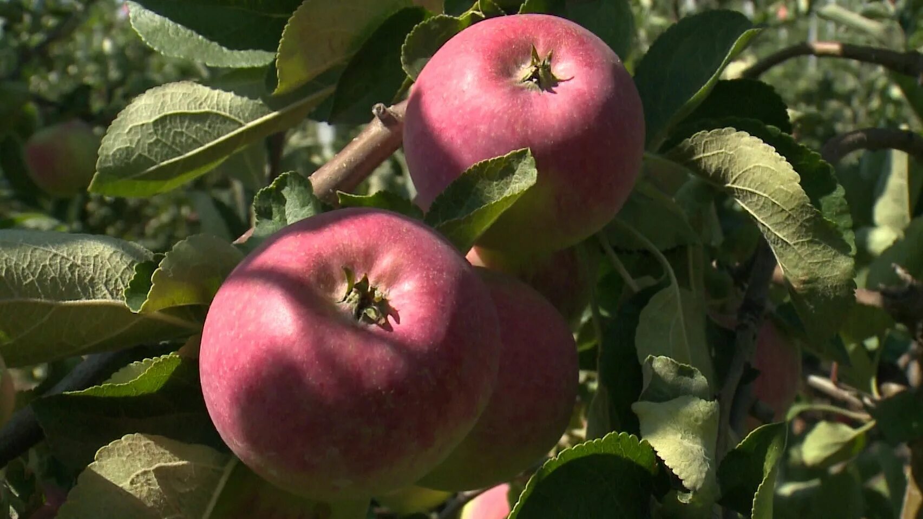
Quick one: depth of the apple calyx located at (365,300)?
=> About 13 inches.
Quick one: depth of the fruit cluster located at (413,307)?
=> About 13 inches.
Quick one: depth of the thin twig located at (745,337)?
=> About 17 inches.
